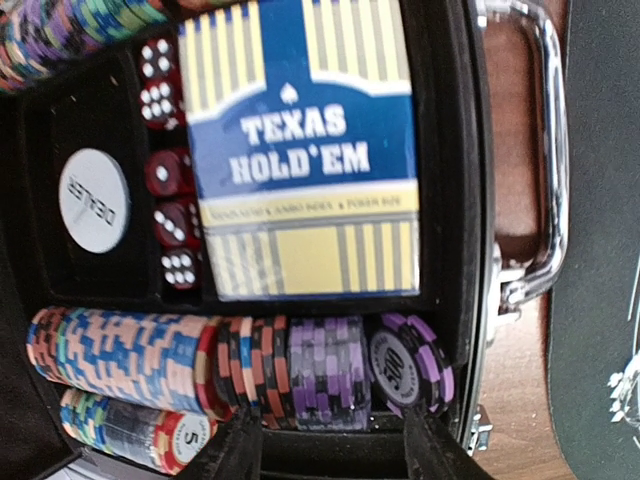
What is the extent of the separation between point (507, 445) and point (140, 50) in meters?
0.240

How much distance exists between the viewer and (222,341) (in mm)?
100

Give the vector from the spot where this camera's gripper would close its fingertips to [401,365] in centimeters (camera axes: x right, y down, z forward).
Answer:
(2.1, -1.7, 0.3)

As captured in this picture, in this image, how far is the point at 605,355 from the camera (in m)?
0.115

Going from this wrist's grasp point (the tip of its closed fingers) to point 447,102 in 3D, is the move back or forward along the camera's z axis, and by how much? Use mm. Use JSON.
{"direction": "back", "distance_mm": 17}

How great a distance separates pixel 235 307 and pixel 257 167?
0.047m

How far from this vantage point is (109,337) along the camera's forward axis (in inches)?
4.15

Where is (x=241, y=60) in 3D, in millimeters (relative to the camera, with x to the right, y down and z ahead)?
(-25, -53, 82)

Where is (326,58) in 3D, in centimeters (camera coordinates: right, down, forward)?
(-0.1, -5.1, 8.0)

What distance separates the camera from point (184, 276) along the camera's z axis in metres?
0.112

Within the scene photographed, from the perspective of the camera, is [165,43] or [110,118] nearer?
[165,43]

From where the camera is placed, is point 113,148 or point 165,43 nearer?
point 165,43

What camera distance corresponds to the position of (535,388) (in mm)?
127

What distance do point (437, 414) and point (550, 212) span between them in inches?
3.12

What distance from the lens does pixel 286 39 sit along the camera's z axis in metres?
0.079

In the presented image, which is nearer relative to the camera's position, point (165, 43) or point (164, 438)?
point (165, 43)

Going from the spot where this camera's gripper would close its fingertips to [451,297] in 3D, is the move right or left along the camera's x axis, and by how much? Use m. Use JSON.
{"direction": "right", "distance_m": 0.033}

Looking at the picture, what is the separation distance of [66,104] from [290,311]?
0.146 m

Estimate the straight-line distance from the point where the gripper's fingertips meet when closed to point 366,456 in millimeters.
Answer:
61

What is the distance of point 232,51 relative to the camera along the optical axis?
0.267 ft

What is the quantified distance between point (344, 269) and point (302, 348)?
26 mm

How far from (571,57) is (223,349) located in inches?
6.25

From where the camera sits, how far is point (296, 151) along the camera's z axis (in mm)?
89

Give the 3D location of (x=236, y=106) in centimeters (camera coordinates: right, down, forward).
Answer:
(-2.6, -4.0, 8.7)

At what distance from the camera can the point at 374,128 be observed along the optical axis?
0.277ft
